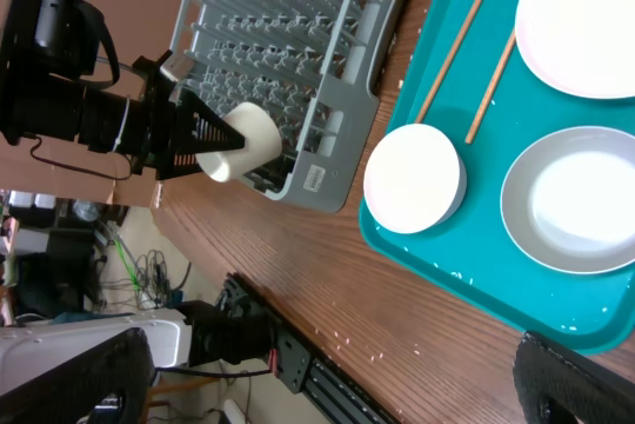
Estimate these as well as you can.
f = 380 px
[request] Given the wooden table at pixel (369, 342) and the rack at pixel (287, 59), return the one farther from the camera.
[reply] the rack
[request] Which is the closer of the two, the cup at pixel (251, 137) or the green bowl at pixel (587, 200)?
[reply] the green bowl
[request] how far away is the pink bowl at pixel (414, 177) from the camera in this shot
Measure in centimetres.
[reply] about 43.7 centimetres
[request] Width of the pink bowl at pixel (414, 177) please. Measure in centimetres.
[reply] about 11.8 centimetres
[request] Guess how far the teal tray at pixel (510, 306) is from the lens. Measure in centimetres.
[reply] about 37.4 centimetres
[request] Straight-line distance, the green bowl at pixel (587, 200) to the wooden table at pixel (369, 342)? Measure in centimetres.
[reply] about 29.3 centimetres
